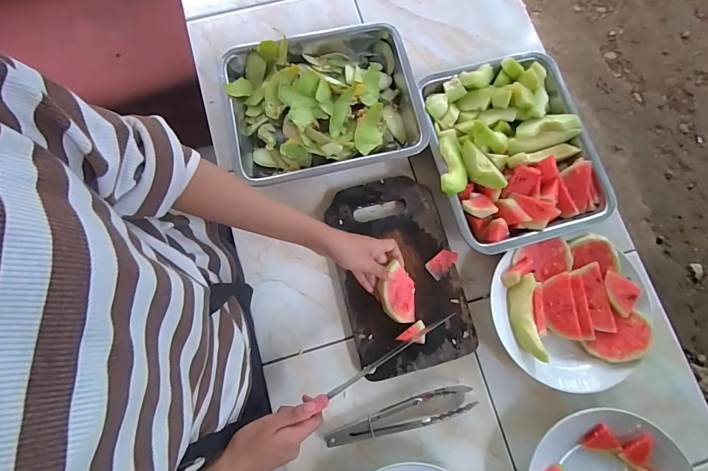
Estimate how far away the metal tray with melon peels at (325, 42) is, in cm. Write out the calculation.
Opposite edges: (226, 120), (417, 84)
Real size: about 31.4 cm
Size in pixels = sqrt((417 - 226)^2 + (120 - 84)^2) = 194 px
Focal length: about 380 px
Distance from the camera = focal length * real size / size in pixels = 380 * 31.4 / 194 = 61.5 cm
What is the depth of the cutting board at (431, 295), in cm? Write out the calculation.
Opposite edges: (374, 180), (426, 369)
Real size: about 28.9 cm
Size in pixels = sqrt((426 - 374)^2 + (369 - 180)^2) = 196 px
Distance from the camera = focal length * real size / size in pixels = 380 * 28.9 / 196 = 56.0 cm
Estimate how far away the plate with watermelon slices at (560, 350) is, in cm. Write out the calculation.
Opposite edges: (491, 312), (655, 312)
Real size: about 23.7 cm
Size in pixels = 655 - 491 = 164 px
Distance from the camera = focal length * real size / size in pixels = 380 * 23.7 / 164 = 54.9 cm
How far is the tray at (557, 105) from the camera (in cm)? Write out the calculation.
Opposite edges: (479, 63), (542, 240)
Real size: about 29.3 cm
Size in pixels = sqrt((542 - 479)^2 + (240 - 63)^2) = 188 px
Distance from the camera = focal length * real size / size in pixels = 380 * 29.3 / 188 = 59.2 cm
